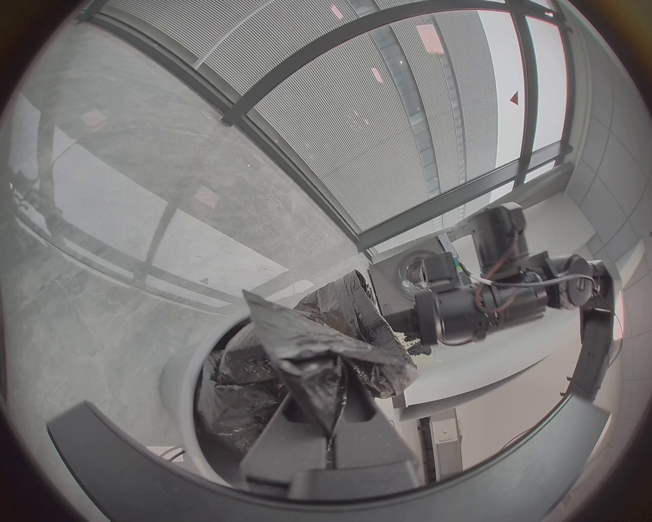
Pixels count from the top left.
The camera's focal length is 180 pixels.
1. Report the depth value at pixel [232, 232].
19.5 in
2. need distance pixel [232, 232] to pixel [308, 283]
14.5 in
3. How far is pixel [446, 198] located from pixel [288, 252]?
60.1 in
4. Estimate the distance from the camera to pixel [406, 238].
70.1 in
5. I need the actual distance from pixel [292, 102] to pixel [433, 296], not the on-screen one.
43.4 in
6. Pixel [292, 102] — depth?
28.9 in
